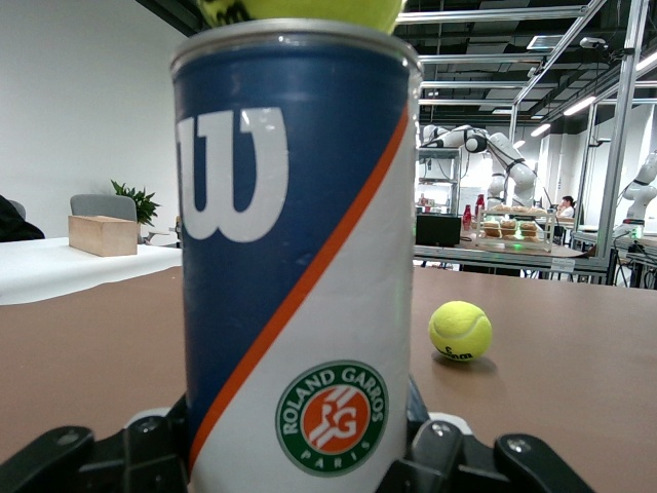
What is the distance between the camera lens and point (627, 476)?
0.27m

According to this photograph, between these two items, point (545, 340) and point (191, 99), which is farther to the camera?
point (545, 340)

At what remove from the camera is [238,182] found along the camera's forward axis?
3.47 inches

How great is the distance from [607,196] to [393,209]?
1.79 metres

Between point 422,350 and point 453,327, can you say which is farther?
point 422,350

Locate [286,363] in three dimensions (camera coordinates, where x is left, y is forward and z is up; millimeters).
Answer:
(10, 92, -26)

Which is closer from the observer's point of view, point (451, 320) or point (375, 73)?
point (375, 73)

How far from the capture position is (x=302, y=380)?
3.66 inches

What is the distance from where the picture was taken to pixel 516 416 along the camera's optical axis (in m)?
0.34

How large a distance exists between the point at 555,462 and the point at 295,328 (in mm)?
73

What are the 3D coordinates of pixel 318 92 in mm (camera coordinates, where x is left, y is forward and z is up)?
(3, 84, 34)

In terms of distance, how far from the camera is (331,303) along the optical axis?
9.2cm

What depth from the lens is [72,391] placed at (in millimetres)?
335

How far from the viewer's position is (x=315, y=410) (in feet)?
0.31

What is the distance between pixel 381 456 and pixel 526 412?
298mm

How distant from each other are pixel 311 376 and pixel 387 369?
21 mm

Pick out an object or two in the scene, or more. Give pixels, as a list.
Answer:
- held ball [298,9]

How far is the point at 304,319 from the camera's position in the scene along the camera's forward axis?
91 mm
